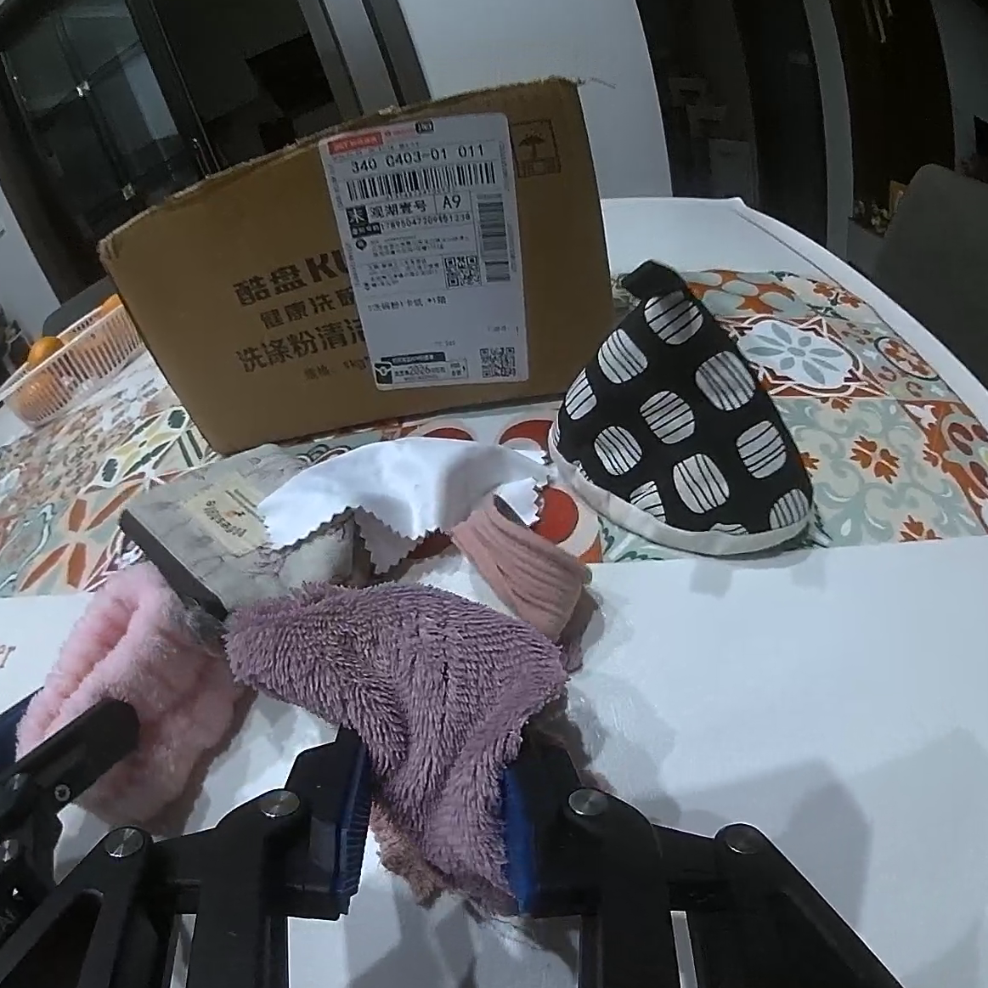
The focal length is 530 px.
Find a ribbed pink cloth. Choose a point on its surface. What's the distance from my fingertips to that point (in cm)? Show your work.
Where the fingertips would meet: pixel (434, 710), depth: about 12.9 cm
Ribbed pink cloth: pixel (525, 567), depth: about 14.0 cm
Ahead = object depth - fingertip depth = 14.0 - 12.9 = 1.1 cm
Right of the fingertips: about 2.5 cm
Down from the fingertips: about -3.6 cm
Straight-line distance = sqrt(ahead^2 + right^2 + down^2) = sqrt(1.1^2 + 2.5^2 + (-3.6)^2) = 4.5 cm
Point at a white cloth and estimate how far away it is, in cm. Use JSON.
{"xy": [406, 491], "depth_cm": 18.1}
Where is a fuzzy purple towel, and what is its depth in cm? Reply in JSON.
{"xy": [414, 669], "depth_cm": 10.9}
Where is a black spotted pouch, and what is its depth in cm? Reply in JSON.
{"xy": [686, 423], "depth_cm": 14.5}
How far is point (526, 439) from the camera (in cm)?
22.8
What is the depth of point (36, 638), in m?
0.237
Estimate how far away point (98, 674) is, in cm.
13.3
